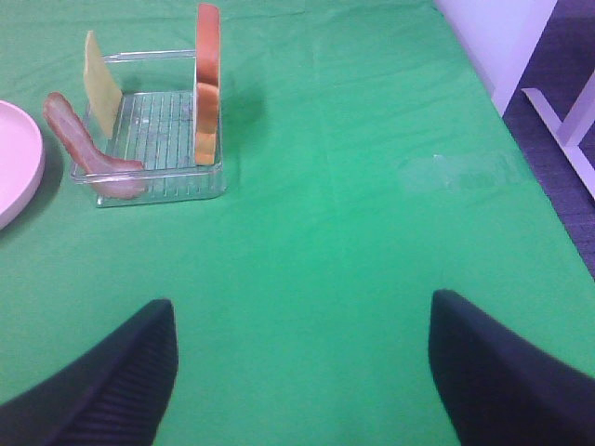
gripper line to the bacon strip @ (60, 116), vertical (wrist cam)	Up 0.1 centimeters
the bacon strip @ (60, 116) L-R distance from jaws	Left 19.6 centimeters
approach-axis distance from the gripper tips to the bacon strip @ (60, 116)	30.5 centimeters
